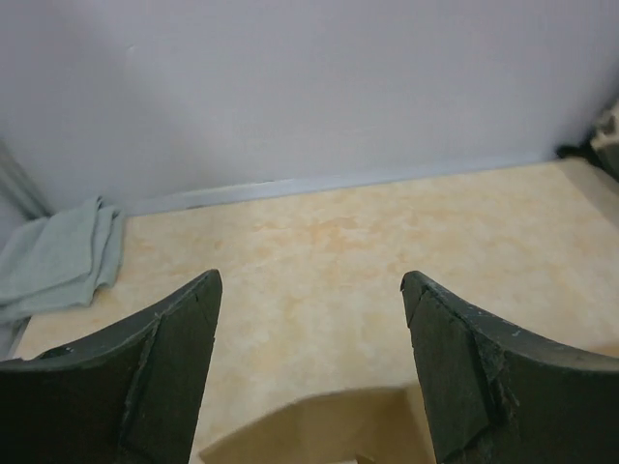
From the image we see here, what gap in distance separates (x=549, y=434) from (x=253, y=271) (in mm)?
496

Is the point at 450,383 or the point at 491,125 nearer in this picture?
the point at 450,383

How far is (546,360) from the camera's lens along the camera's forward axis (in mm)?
66

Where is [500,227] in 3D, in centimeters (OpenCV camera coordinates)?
(27.7, -0.7, 55.9)

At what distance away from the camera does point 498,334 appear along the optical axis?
3.33 inches

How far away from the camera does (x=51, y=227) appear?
0.583 metres

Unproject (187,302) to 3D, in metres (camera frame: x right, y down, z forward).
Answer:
(-0.037, 0.020, 0.110)

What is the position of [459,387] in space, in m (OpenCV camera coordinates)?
(0.036, 0.038, 0.092)

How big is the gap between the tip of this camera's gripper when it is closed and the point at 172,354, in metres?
0.065

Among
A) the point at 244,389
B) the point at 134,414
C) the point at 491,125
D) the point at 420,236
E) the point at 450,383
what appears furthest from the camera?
the point at 491,125

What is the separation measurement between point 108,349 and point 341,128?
1.832ft

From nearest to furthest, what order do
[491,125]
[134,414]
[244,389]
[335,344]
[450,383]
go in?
[134,414]
[450,383]
[244,389]
[335,344]
[491,125]

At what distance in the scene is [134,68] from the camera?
1.637 ft

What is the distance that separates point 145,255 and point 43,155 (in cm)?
22.9

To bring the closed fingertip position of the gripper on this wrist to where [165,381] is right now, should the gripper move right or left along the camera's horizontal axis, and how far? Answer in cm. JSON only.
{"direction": "left", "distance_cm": 3.8}

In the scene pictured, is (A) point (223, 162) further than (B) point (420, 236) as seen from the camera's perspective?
Yes

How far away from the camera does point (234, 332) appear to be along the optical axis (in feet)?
1.566

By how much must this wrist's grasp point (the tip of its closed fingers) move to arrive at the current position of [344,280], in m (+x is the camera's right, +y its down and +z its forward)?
(0.040, 0.047, 0.367)

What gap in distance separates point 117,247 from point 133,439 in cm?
57.3

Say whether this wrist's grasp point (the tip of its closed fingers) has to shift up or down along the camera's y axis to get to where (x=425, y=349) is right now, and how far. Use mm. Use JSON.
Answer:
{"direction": "down", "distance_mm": 18}

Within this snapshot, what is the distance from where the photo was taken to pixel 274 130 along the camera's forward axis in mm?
590

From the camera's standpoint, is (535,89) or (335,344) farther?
(535,89)

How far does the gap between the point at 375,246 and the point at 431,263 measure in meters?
0.082

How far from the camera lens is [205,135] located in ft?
1.922

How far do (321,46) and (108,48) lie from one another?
27.4 cm

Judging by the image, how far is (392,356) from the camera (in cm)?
44.0

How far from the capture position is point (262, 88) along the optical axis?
53.6cm
